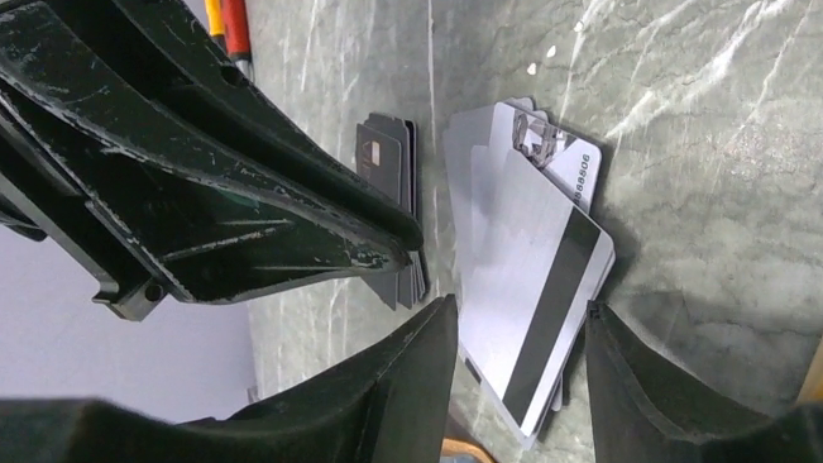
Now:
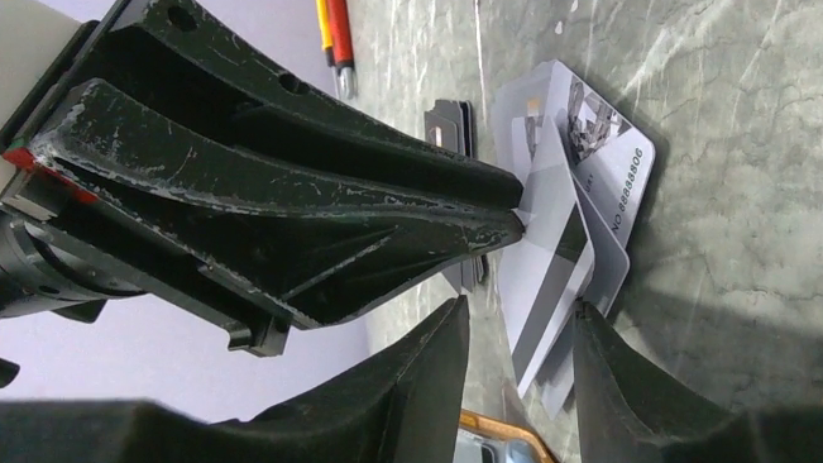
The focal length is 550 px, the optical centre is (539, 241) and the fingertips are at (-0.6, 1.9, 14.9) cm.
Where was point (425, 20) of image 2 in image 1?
[359, 31]
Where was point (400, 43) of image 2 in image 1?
[321, 47]
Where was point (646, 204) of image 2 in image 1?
[624, 241]
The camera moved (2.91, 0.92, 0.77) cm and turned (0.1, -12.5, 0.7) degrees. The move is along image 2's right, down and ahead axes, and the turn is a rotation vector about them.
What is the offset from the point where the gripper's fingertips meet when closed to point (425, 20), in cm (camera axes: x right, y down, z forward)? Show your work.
Match in image 1: (359, 31)
Lens distortion: small
With the camera's turn undone = (359, 31) rotated by (-0.1, 12.5, -0.7) degrees = (483, 43)
Shift in x = 483 − 425 = 58 px
Pixels from centre = 483 − 539 = -56 px
Depth = (focal length × move right − pixels from centre × move ahead) / shift = (550 × 2.91 − (-56) × 0.77) / 58 = (1600.5 − (-43.12)) / 58 = 1643.62 / 58 = 28.3 cm
Right of the camera = (x − centre x) × depth / focal length = (425 − 539) × 28.3 / 550 = -5.9 cm
Down from the camera = (y − centre y) × depth / focal length = (20 − 241) × 28.3 / 550 = -11.4 cm
From the fingertips = (right, down, depth) − fingertips = (-5.9, -11.4, 28.3) − (-0.6, 1.9, 14.9) = (-5.3, -13.3, 13.4) cm
Would the fingertips close on that exact spot? no
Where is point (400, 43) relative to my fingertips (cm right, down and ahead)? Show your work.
Match in image 1: (321, 47)
Lens distortion: small
With the camera's turn undone = (321, 47) rotated by (-0.1, 12.5, -0.7) degrees = (449, 61)
Shift in x = 449 − 400 = 49 px
Pixels from centre = 449 − 539 = -90 px
Depth = (focal length × move right − pixels from centre × move ahead) / shift = (550 × 2.91 − (-90) × 0.77) / 49 = (1600.5 − (-69.3)) / 49 = 1669.8 / 49 = 34.1 cm
Right of the camera = (x − centre x) × depth / focal length = (400 − 539) × 34.1 / 550 = -8.6 cm
Down from the camera = (y − centre y) × depth / focal length = (43 − 241) × 34.1 / 550 = -12.3 cm
From the fingertips = (right, down, depth) − fingertips = (-8.6, -12.3, 34.1) − (-0.6, 1.9, 14.9) = (-8.0, -14.2, 19.2) cm
Would the fingertips close on that exact spot? no
